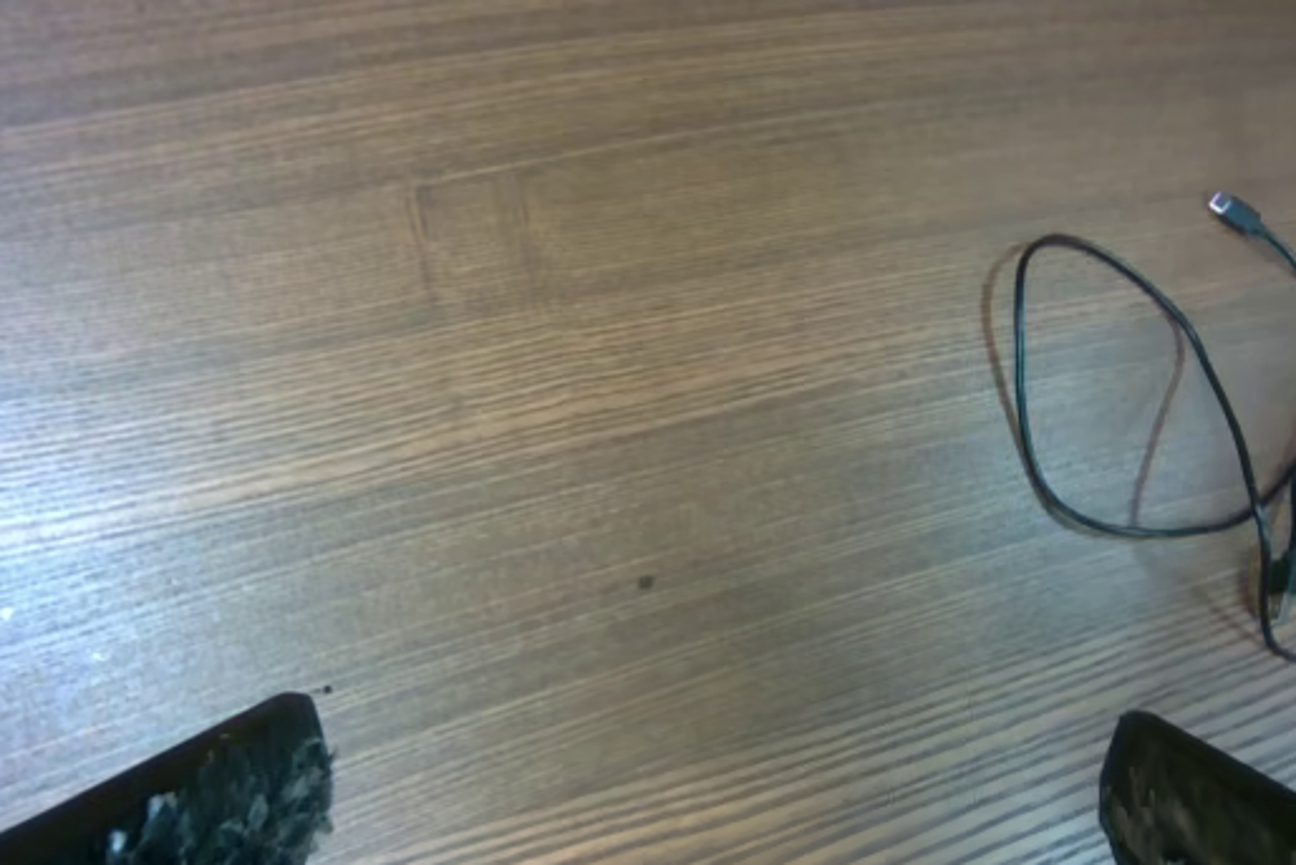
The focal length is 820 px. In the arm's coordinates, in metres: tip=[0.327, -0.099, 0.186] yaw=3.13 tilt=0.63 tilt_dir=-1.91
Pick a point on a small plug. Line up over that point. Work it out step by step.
Small plug: pixel (1231, 210)
Going straight down, the gripper lands at: (589, 628)
Offset right in the image ≈ 0.292 m
Offset up in the image ≈ 0.190 m
Image right, in the arm's axes = (cos(yaw), sin(yaw)) = (cos(3.13), sin(3.13)) = (-1.000, 0.012)
Image up, in the arm's axes = (-sin(yaw), cos(yaw)) = (-0.012, -1.000)
Move = offset right × image right + offset up × image up = 0.292 × (-1.000, 0.012) + 0.190 × (-0.012, -1.000) = (-0.294, -0.186) m
New position = tip + move = (0.327, -0.099) + (-0.294, -0.186) = (0.033, -0.285) m
Length of the move = √((-0.294)² + (-0.186)²) = 0.348 m
Lined up to begin with (within 0.02 m)? 0.348 ≥ 0.02, so no
